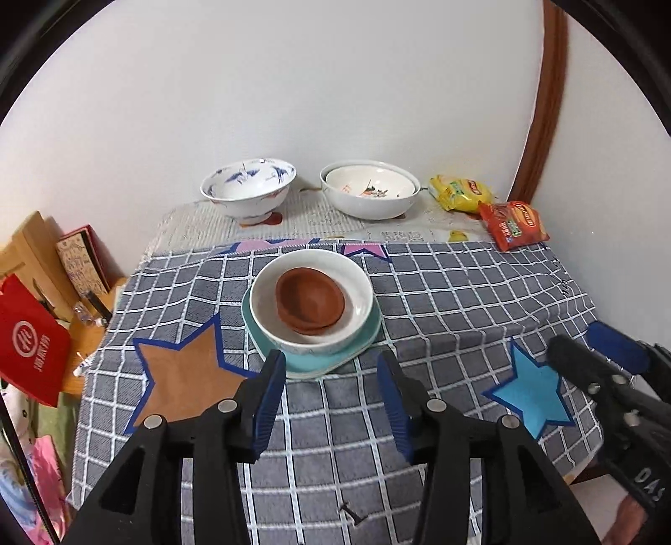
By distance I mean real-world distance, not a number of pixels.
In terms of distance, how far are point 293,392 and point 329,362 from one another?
0.049m

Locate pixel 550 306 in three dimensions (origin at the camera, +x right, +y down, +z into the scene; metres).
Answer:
(0.380, 0.026, 0.326)

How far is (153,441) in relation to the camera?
5.4 centimetres

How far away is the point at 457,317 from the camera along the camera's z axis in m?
0.327

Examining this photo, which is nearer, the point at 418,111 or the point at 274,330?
the point at 274,330

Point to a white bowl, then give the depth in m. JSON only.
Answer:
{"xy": [357, 289], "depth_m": 0.270}

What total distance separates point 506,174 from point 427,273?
1.804 ft

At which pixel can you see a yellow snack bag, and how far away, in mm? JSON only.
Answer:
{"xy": [459, 193], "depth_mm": 487}

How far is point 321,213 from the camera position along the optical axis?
0.482m

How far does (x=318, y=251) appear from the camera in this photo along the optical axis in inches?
11.32

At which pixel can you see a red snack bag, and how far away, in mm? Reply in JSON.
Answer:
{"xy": [514, 224], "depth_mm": 422}

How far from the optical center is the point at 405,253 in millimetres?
405

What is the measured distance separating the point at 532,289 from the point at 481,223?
0.210 meters

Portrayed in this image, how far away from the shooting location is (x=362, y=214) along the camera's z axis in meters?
0.438

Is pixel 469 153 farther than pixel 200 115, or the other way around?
pixel 469 153

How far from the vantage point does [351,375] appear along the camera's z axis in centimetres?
26.5

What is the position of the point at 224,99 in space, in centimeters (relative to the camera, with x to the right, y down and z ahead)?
(-21.4, -38.5, 37.6)

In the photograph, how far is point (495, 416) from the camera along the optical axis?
230 mm

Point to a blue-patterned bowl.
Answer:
(248, 191)

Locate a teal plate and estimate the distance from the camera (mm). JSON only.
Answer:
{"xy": [361, 342], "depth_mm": 261}

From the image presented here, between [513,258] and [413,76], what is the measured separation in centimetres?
44.0

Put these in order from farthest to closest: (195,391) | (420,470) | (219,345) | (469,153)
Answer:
(469,153) → (219,345) → (195,391) → (420,470)
